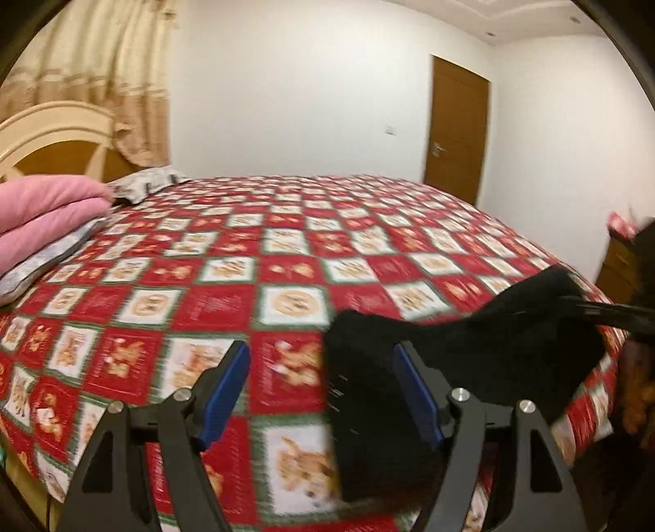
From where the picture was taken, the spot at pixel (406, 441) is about 14.9 centimeters away.
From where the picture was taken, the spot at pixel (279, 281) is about 34.7 centimeters away.
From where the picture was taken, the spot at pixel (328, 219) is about 64.7 centimeters away.
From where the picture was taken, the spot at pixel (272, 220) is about 58.4 centimeters away.
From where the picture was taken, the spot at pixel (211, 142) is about 188.3 centimeters away.
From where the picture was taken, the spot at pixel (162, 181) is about 98.2 centimeters away.
